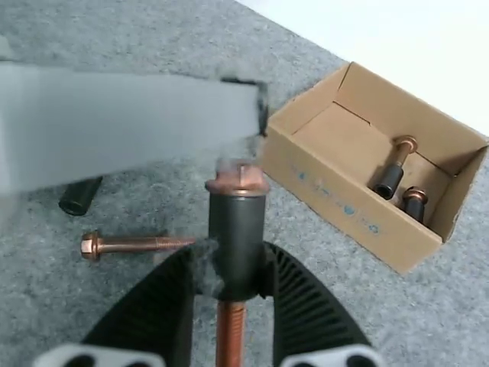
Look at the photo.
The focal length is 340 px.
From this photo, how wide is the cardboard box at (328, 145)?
174 millimeters
